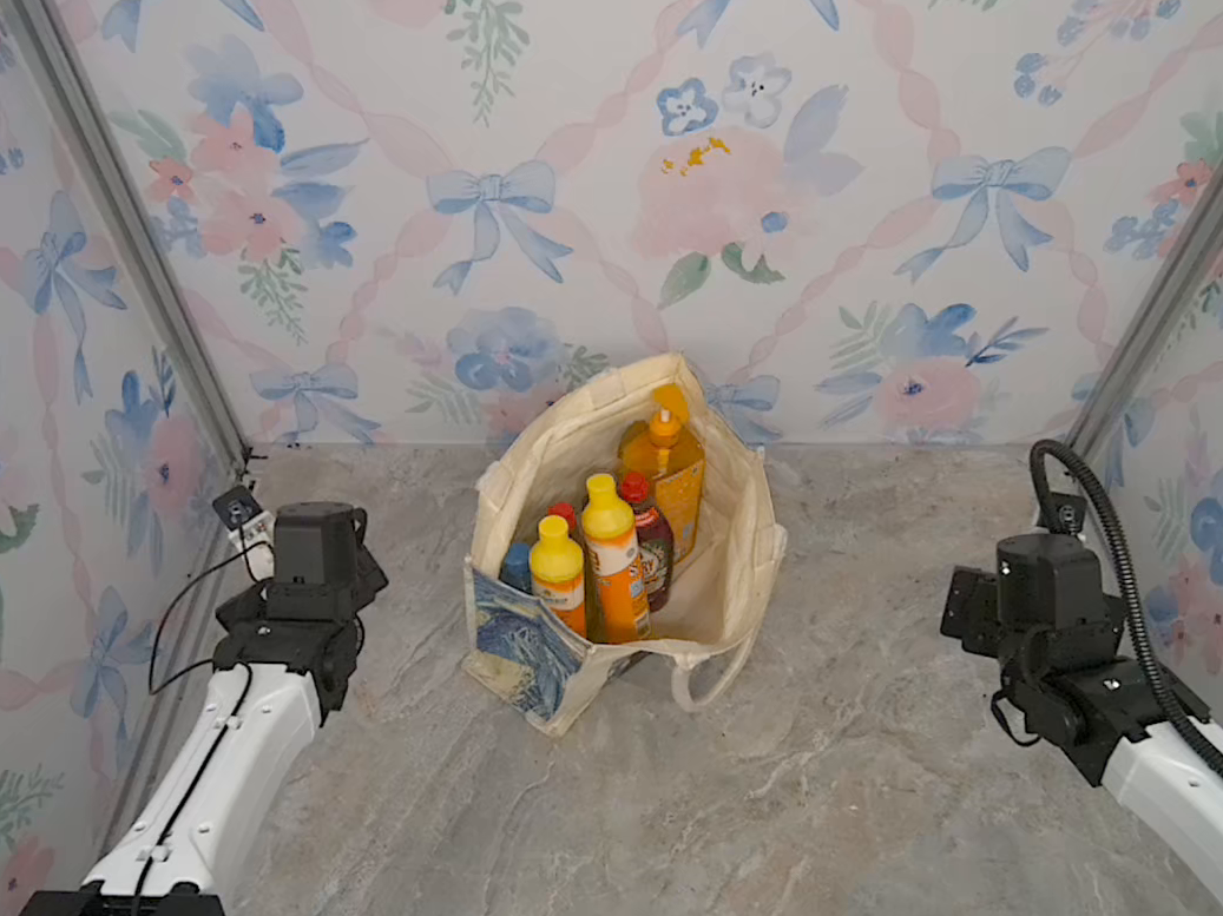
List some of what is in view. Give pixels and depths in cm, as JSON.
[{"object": "orange pump soap bottle", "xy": [670, 459], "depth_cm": 100.0}]
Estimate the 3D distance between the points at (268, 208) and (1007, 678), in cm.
89.7
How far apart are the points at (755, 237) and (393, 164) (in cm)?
41.5
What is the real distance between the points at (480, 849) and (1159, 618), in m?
0.87
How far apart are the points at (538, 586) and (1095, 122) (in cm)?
76.0
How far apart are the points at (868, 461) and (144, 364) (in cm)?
94.4
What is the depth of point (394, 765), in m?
0.94
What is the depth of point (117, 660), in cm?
97.9
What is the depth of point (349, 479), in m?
1.20
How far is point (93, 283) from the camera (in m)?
0.94
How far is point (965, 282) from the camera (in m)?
1.07
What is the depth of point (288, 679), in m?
0.57
